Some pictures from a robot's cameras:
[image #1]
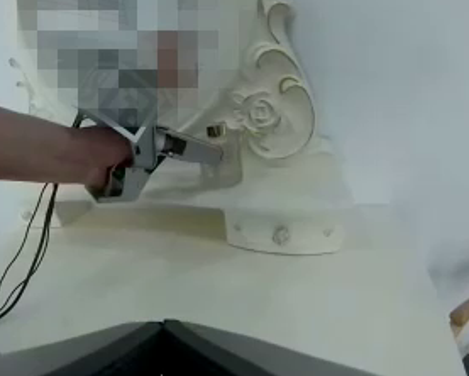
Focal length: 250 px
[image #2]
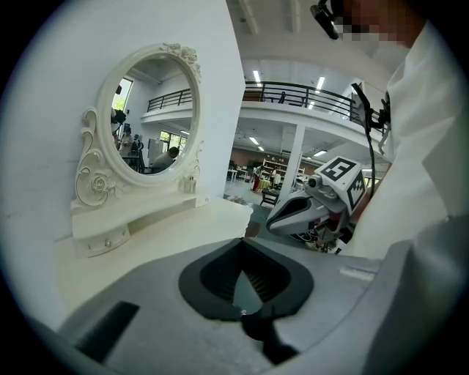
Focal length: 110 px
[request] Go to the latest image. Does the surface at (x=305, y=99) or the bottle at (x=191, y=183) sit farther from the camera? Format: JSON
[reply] {"estimate": "surface at (x=305, y=99)"}
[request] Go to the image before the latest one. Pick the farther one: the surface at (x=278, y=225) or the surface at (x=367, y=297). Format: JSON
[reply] {"estimate": "surface at (x=278, y=225)"}
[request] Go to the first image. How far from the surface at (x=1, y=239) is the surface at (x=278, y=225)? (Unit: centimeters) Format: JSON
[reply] {"estimate_cm": 62.4}
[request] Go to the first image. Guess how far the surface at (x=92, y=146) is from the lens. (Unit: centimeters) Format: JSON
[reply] {"estimate_cm": 25.4}
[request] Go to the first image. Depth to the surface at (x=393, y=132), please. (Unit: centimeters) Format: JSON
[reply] {"estimate_cm": 41.7}
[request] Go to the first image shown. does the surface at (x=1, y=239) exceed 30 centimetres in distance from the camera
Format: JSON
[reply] {"estimate": true}
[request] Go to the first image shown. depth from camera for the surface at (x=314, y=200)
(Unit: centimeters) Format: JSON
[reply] {"estimate_cm": 35.7}
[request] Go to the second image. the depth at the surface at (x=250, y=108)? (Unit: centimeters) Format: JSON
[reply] {"estimate_cm": 266.0}
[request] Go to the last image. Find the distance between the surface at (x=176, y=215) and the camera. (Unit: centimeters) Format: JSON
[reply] {"estimate_cm": 51.8}
